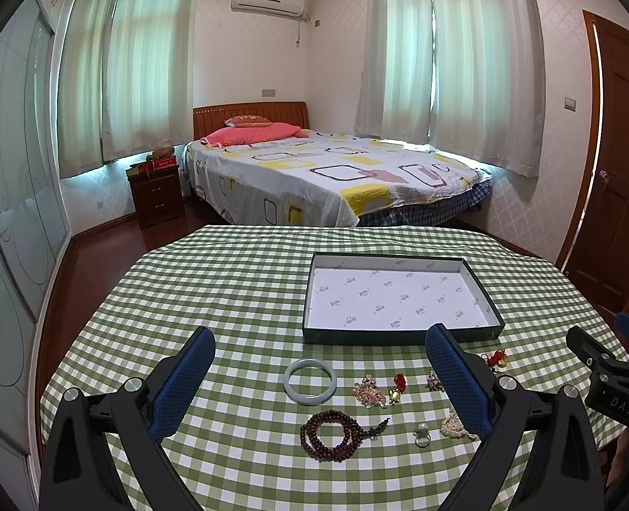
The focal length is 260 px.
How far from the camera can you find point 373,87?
74.89 inches

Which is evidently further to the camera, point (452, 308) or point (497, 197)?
point (497, 197)

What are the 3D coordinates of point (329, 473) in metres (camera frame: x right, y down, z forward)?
(0.014, 0.230, 0.204)

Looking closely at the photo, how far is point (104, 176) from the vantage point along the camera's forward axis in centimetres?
171.4

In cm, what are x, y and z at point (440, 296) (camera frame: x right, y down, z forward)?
(23.9, 7.8, 45.4)

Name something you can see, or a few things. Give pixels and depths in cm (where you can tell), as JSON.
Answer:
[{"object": "pearl ring", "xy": [422, 434]}, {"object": "nightstand", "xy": [158, 195], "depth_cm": 186.6}, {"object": "pearl brooch", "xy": [369, 391], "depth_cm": 29.3}, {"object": "brown bead string", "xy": [329, 436]}, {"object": "shallow dark-green box", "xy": [402, 334], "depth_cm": 34.3}, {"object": "bed", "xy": [326, 175], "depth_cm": 94.0}]

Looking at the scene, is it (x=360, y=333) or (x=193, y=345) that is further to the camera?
(x=360, y=333)

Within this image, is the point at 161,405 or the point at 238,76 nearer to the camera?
the point at 161,405

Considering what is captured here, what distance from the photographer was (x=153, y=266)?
53.5 cm

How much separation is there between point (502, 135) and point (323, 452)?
193.5 centimetres

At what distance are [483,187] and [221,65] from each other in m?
2.61

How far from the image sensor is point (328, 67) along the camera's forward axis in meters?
2.30

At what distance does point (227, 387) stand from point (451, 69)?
216.0cm

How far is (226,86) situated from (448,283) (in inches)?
107.09

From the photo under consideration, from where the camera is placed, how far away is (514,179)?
4.500ft

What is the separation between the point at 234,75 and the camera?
2.15m

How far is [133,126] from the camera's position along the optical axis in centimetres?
167.7

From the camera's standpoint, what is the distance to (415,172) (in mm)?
1181
